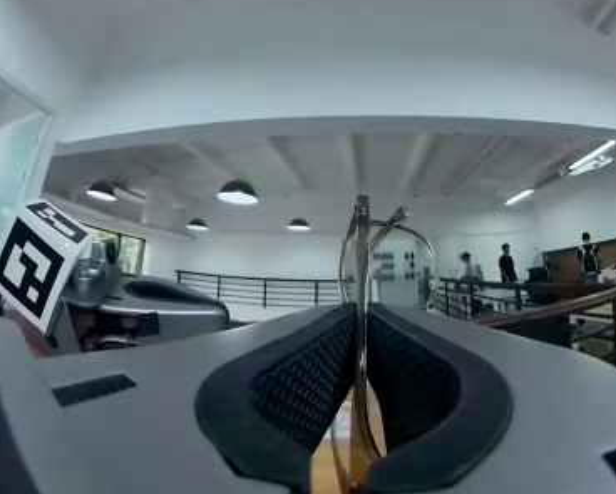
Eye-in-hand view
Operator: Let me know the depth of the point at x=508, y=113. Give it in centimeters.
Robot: 110.8 centimeters
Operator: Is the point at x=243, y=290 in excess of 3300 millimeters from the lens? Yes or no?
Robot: yes
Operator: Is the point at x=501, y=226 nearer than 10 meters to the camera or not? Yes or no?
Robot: yes
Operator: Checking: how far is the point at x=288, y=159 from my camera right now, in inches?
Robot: 200.8 inches
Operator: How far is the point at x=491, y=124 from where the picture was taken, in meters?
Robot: 1.190 meters
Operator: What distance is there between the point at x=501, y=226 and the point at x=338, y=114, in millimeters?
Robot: 7116 millimeters
